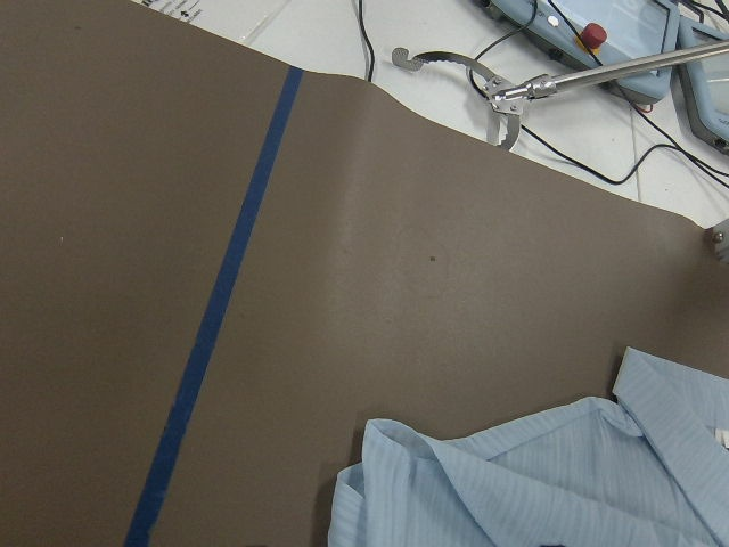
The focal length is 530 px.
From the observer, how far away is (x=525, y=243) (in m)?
0.379

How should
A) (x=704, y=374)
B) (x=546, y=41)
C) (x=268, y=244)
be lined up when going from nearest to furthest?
1. (x=268, y=244)
2. (x=704, y=374)
3. (x=546, y=41)

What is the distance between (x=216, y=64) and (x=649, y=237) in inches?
13.90

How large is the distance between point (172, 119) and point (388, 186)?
0.468 ft

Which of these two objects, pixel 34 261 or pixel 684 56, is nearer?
pixel 34 261

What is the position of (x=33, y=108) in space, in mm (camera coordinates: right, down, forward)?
(-187, -95, 297)

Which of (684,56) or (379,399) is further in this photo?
(684,56)

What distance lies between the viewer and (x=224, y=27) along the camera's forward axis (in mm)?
502

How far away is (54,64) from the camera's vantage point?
0.312m

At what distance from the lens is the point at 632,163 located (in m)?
0.632

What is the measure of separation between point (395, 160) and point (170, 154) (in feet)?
0.486

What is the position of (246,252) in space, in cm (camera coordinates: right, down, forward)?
(-6.8, -1.4, 30.4)

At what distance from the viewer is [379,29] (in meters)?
0.579

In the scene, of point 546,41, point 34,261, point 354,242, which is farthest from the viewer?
point 546,41

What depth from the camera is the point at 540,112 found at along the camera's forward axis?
24.11 inches

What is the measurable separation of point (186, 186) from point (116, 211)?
41 millimetres

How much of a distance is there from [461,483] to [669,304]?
0.230 meters

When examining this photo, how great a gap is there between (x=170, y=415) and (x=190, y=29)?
10.11 inches

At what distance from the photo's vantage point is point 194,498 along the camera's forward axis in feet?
0.801

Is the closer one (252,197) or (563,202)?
(252,197)

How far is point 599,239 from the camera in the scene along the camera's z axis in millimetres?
405

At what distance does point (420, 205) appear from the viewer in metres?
0.361

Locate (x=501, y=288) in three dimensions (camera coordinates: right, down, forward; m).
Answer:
(0.091, 0.008, 0.355)
